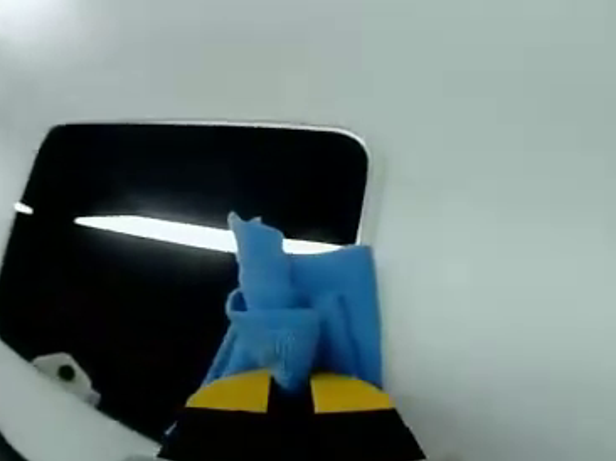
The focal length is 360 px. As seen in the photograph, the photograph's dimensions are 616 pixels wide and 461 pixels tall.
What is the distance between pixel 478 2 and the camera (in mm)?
170

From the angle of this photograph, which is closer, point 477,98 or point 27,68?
point 477,98

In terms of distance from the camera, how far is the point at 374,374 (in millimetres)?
116

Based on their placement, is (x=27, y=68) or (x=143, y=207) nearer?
(x=143, y=207)

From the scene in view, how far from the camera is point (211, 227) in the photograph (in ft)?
0.515

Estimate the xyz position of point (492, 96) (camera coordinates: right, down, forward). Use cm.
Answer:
(9.5, -6.5, 15.3)

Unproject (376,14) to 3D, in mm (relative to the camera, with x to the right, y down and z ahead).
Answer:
(43, -126, 179)

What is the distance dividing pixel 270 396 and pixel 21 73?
0.391 metres

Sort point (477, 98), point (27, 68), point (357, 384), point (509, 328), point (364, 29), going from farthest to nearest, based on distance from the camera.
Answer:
point (27, 68), point (364, 29), point (477, 98), point (509, 328), point (357, 384)

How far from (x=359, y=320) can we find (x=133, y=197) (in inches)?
5.15

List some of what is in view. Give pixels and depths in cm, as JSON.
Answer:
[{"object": "crumpled blue cleaning cloth", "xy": [298, 315], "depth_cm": 10.6}]

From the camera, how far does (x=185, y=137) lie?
173mm

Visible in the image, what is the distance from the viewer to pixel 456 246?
0.140 metres

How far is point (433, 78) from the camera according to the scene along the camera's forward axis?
0.529 feet

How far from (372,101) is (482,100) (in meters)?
0.057

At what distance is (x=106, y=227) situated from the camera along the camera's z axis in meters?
0.169

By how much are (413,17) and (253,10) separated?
0.334 feet

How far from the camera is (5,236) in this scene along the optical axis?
0.194 m
